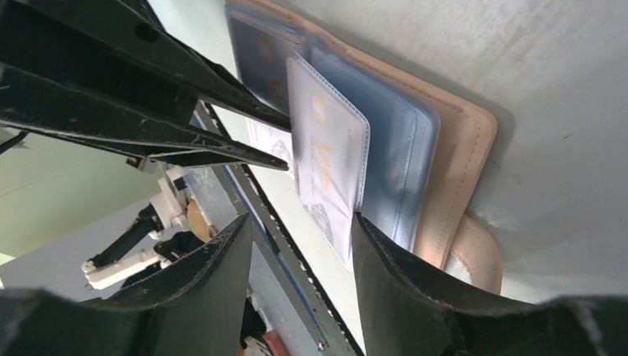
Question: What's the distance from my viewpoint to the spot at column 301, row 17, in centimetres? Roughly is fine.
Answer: 15

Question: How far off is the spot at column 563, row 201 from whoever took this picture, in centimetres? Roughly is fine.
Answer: 9

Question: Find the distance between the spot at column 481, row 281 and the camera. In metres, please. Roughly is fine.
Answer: 0.13

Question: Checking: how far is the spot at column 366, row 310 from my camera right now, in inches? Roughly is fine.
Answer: 4

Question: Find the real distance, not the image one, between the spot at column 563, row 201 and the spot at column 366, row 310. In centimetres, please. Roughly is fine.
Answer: 6

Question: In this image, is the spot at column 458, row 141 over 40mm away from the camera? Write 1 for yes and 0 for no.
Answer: 1

